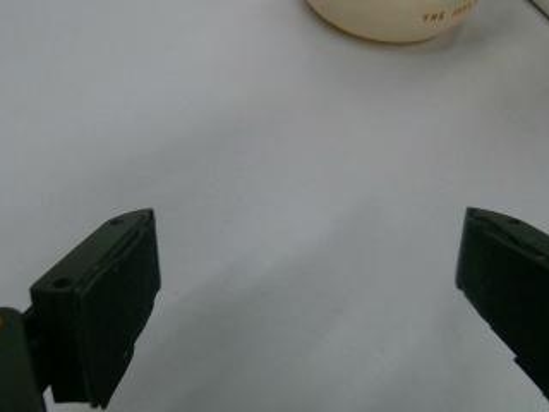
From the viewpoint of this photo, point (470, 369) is 0.123m away.
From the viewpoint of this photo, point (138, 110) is 0.172m away.
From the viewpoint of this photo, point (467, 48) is 0.211m away.
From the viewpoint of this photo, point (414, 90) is 0.191m away.
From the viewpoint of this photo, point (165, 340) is 0.122m away.
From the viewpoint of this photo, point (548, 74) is 0.203m away.
